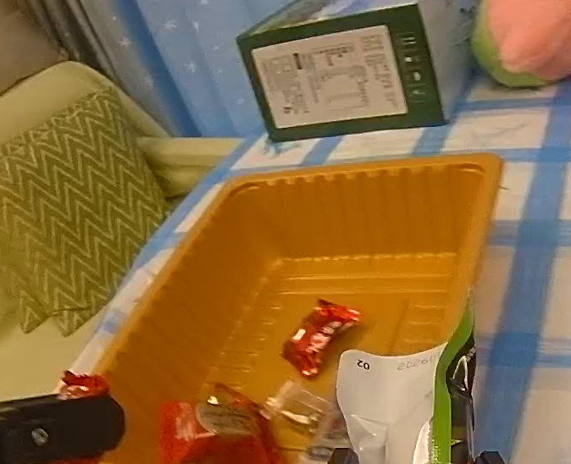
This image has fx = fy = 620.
Operator: Quick one: depth of the point at (28, 351)?
a) 4 feet
b) 7 feet
c) 2 feet
Robot: a
Operator: The point at (91, 104) and the point at (246, 346): distance?
a) 2 feet
b) 3 feet
Robot: b
Operator: camera to the point at (96, 69) distance pls
a) 5 feet
b) 8 feet
Robot: a
Operator: What distance separates the point at (87, 126) from the camera?
a) 4 feet
b) 9 feet
c) 17 feet
Robot: a
Operator: Depth of the point at (91, 104) from the viewer?
a) 4 feet
b) 7 feet
Robot: a
Operator: What is the distance between the camera and the point at (370, 143)?
a) 1 foot
b) 2 feet
Robot: b
